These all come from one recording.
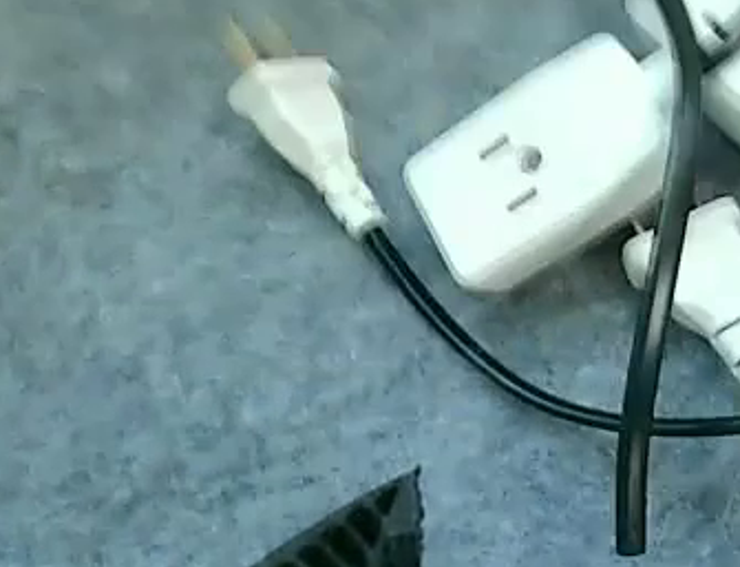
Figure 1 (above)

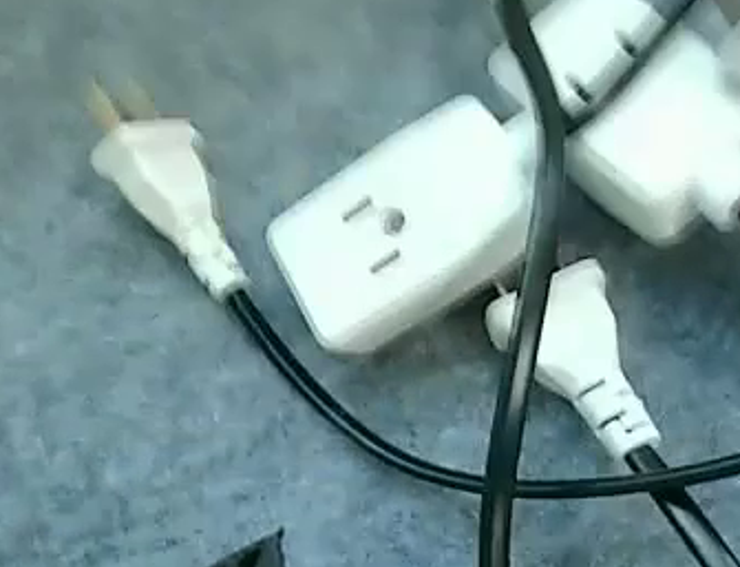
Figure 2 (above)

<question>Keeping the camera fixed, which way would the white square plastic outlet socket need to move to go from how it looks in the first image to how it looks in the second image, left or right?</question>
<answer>left</answer>
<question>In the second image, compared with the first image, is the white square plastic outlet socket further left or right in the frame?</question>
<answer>left</answer>
